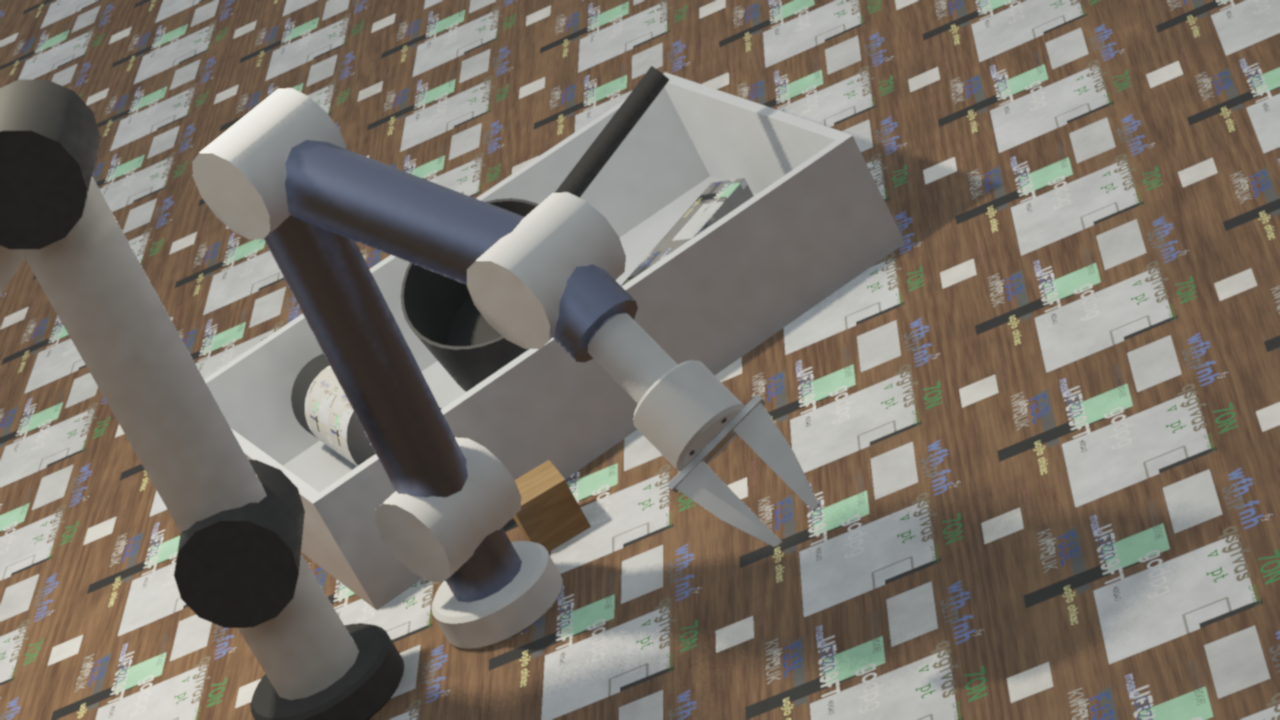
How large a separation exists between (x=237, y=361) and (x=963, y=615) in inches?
39.95

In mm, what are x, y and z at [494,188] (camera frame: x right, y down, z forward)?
(-145, -171, 3510)

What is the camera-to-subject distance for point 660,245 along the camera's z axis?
340.8 centimetres

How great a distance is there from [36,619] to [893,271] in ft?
2.985

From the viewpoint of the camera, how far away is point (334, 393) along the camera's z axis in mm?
3340

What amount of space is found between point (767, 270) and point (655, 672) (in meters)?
0.535

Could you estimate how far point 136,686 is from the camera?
10.519ft

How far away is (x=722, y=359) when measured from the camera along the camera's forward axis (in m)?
3.209

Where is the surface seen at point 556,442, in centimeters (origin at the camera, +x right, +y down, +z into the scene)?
(-7.5, 7.4, 315.6)

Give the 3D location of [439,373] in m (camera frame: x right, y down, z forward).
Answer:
(-0.199, 0.013, 3.489)

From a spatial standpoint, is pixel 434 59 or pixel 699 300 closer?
pixel 699 300

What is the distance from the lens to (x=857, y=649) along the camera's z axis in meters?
2.690

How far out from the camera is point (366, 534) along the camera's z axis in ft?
10.157

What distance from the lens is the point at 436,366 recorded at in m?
3.507

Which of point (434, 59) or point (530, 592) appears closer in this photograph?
point (530, 592)

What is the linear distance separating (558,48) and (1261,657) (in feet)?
6.161

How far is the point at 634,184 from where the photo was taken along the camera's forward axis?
11.706 feet

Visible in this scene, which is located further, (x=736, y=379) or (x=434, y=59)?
(x=434, y=59)

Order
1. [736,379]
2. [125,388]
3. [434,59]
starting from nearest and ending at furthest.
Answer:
1. [125,388]
2. [736,379]
3. [434,59]

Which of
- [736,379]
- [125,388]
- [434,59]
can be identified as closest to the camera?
[125,388]

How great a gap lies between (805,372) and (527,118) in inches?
37.43

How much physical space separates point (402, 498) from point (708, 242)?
42.7 centimetres

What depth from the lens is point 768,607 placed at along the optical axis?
280.6cm
